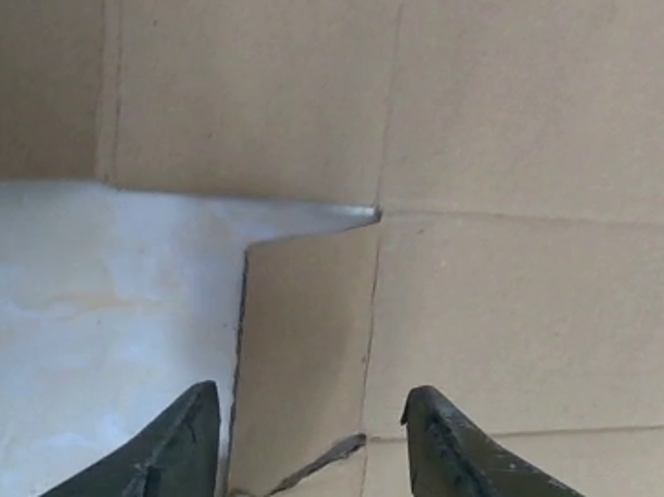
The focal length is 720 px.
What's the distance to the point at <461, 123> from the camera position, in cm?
17.7 cm
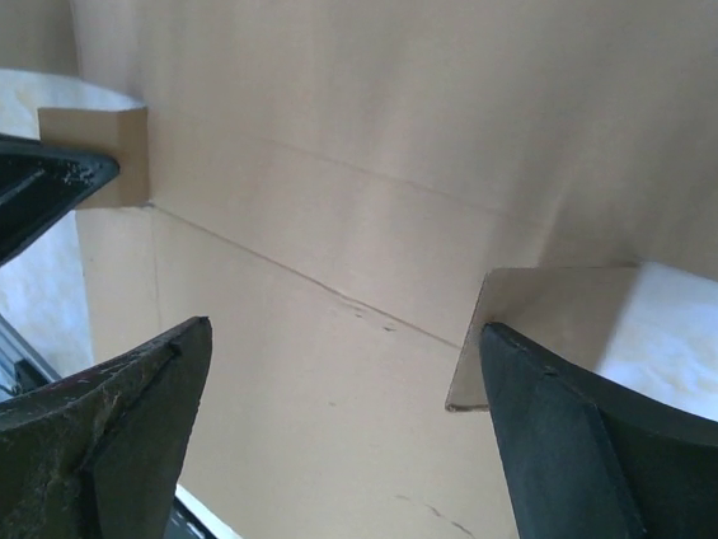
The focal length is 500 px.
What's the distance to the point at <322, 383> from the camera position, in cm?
26.6 cm
